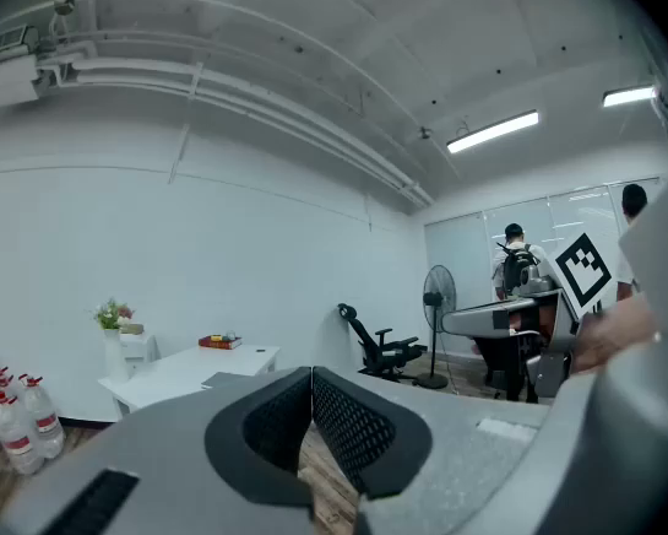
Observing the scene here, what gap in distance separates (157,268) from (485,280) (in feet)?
14.023

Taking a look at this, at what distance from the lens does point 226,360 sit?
3.009ft

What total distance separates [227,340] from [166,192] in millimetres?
1360

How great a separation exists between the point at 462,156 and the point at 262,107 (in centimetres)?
356.8

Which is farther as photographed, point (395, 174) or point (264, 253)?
point (395, 174)

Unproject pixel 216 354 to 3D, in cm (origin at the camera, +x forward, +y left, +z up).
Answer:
(99.6, 76.1, -56.8)

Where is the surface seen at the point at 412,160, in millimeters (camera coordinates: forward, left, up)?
(2838, -1363, 1828)

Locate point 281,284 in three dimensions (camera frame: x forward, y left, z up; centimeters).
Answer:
(177.7, 52.2, -16.5)

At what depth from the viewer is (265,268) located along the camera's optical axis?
1.690 meters

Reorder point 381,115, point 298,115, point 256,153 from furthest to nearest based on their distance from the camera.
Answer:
point 381,115, point 256,153, point 298,115

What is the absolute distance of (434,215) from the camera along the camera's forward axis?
342.8 cm

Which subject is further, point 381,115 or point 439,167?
point 439,167

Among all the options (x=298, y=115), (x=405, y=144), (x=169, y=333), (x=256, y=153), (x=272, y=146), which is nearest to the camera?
(x=169, y=333)

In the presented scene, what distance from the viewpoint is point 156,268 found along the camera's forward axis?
1.074 meters

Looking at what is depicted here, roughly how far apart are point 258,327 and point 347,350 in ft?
3.985

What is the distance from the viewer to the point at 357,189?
2781mm

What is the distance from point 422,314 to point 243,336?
3.318 m

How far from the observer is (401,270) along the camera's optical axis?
129.33 inches

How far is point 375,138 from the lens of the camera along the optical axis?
269.9cm

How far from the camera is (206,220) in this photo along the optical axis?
1377 mm

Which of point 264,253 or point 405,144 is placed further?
point 405,144

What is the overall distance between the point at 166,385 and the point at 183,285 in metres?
0.931

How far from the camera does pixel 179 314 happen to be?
3.788 ft
